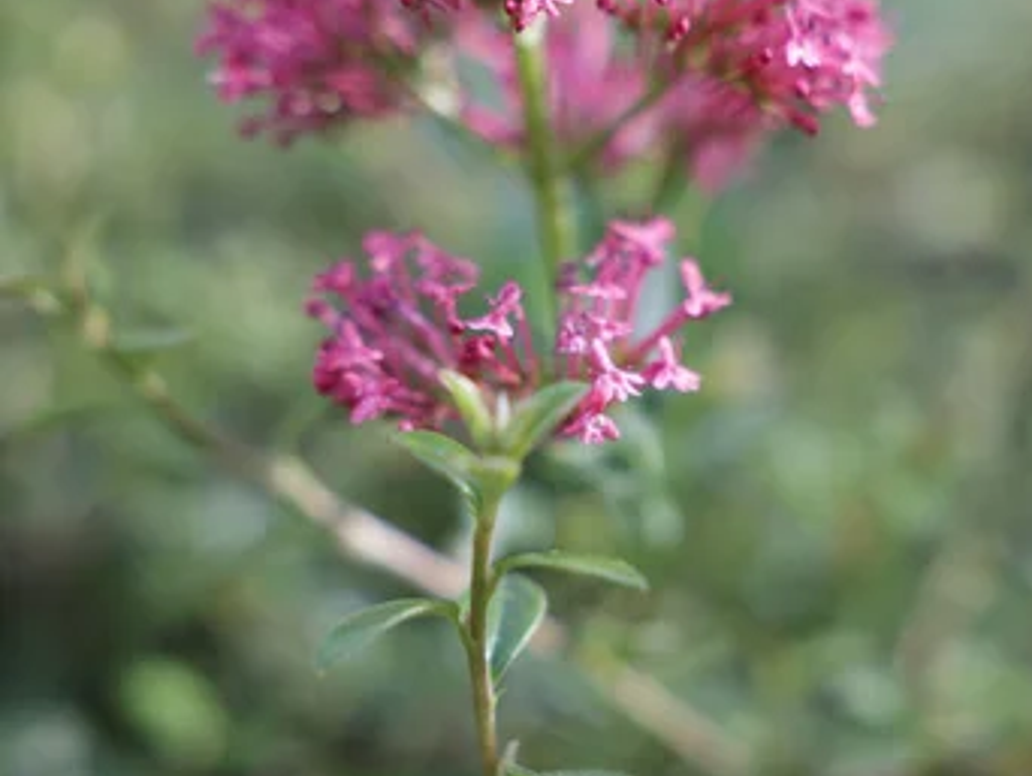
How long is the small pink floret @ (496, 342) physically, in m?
0.043 meters.

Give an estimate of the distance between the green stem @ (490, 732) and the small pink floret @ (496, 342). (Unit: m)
0.049 meters.

